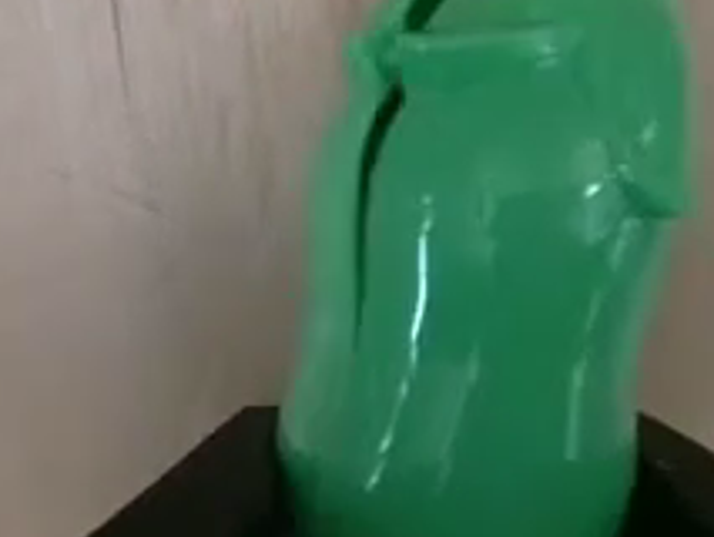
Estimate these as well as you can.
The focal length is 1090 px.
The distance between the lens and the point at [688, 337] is 4 in.
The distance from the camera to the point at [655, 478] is 3 in.
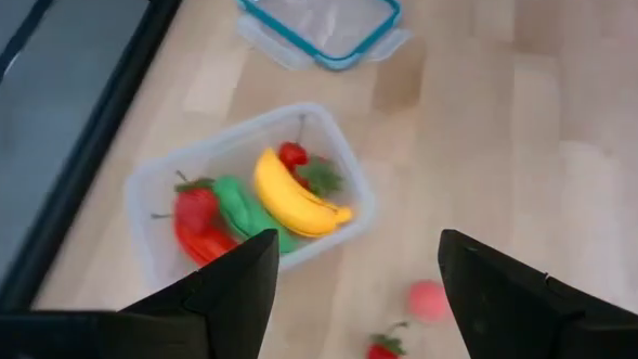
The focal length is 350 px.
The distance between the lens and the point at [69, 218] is 12 in.
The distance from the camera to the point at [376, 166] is 13 in.
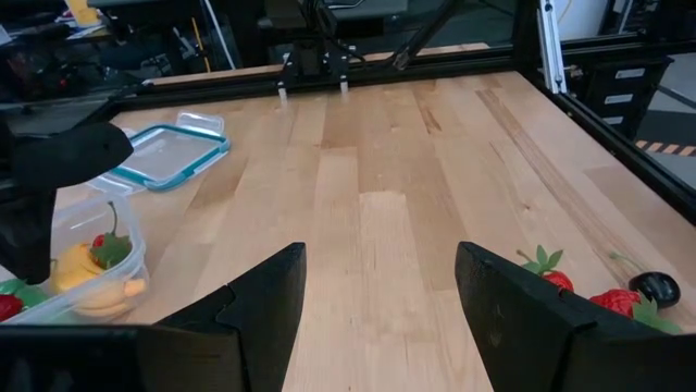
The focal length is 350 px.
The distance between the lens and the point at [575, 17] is 115 in.
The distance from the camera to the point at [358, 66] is 25 in.
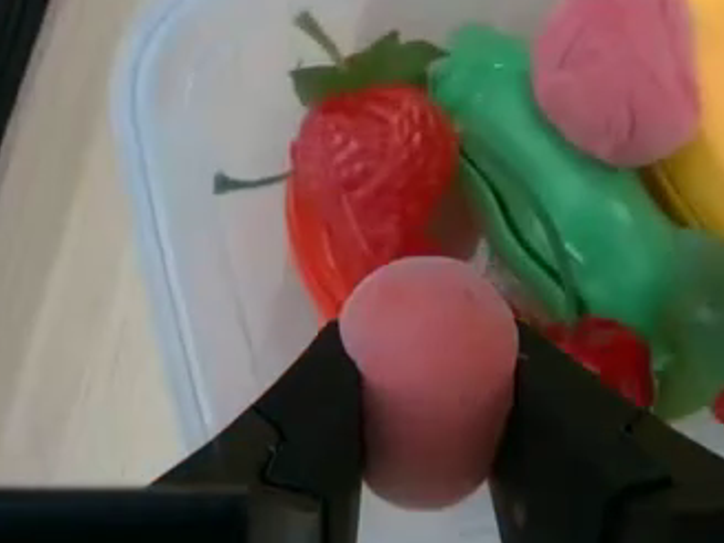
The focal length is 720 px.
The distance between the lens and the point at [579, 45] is 5 in.
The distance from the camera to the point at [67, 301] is 8 in.
